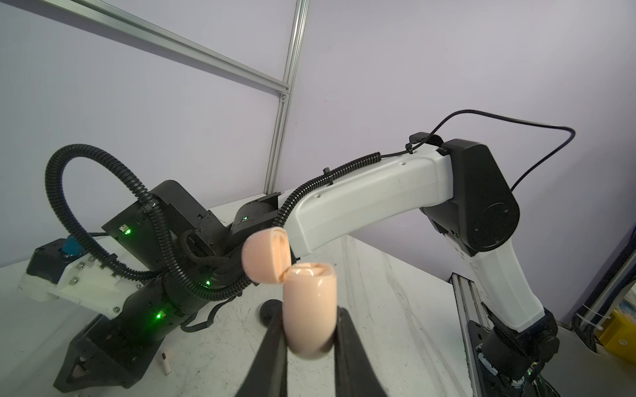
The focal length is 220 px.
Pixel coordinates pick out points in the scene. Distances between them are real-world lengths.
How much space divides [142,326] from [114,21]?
1.469 feet

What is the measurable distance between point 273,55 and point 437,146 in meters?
0.667

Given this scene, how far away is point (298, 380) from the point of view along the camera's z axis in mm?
312

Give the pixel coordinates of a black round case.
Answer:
[270,309]

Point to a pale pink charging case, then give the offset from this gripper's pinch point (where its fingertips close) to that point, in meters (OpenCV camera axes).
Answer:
[309, 302], offset (-0.001, -0.016, -0.018)

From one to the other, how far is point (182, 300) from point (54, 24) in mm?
432

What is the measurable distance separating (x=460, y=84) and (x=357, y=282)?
57.6 cm

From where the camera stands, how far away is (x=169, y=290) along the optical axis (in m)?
0.225

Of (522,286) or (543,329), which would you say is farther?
(543,329)

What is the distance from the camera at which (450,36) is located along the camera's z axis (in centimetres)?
60.8

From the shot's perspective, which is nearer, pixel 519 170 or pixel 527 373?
pixel 527 373

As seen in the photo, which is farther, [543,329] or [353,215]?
[543,329]

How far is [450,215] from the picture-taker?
0.250 meters

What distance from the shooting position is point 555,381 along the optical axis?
1.379ft

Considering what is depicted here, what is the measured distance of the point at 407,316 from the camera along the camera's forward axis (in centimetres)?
48.2

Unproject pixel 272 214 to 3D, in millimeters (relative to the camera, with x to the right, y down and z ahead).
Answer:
(-42, 18, 230)

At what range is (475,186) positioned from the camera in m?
0.219

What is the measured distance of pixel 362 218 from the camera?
23.7cm

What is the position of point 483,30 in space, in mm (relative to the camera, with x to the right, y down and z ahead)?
(440, -399, 576)
